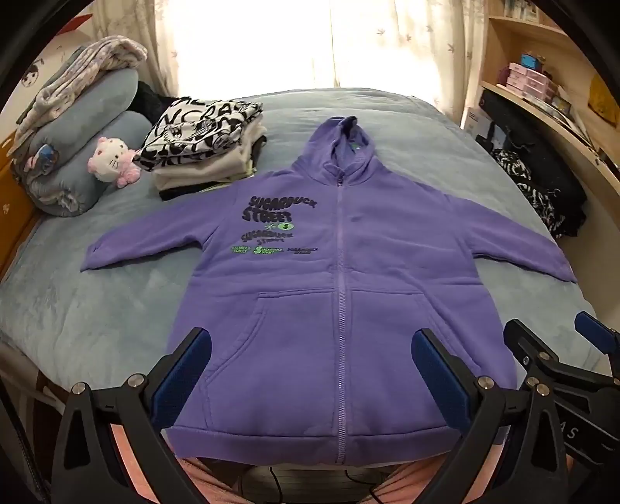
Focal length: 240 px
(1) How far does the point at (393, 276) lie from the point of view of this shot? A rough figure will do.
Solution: 34 centimetres.
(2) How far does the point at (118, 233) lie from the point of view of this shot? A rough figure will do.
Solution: 43 centimetres.
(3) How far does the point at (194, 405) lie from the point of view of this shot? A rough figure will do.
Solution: 22 centimetres.
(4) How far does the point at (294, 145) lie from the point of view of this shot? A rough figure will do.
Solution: 62 centimetres.
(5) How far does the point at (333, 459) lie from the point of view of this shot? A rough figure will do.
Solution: 18 centimetres.
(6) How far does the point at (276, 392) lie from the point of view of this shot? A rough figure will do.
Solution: 23 centimetres.
